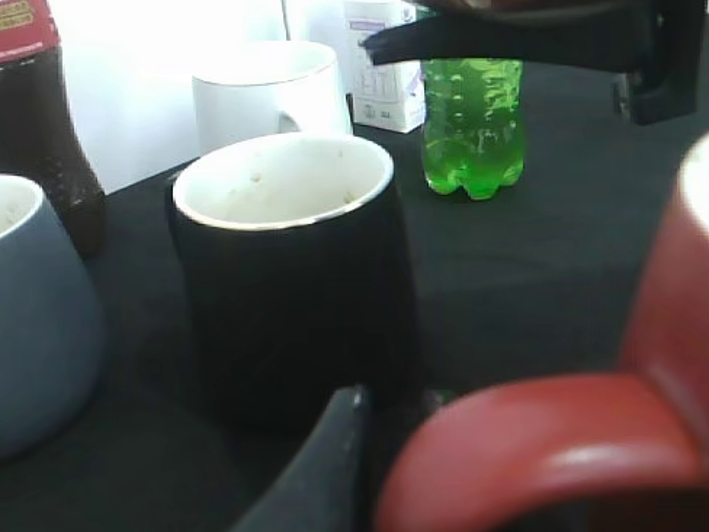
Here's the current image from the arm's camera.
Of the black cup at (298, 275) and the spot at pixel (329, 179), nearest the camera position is the black cup at (298, 275).
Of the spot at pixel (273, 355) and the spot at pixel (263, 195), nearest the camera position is the spot at pixel (273, 355).
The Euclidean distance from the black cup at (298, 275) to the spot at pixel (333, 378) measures 4cm.
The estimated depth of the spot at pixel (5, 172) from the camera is 36cm.
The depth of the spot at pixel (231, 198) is 29cm.
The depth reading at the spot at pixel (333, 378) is 25cm.
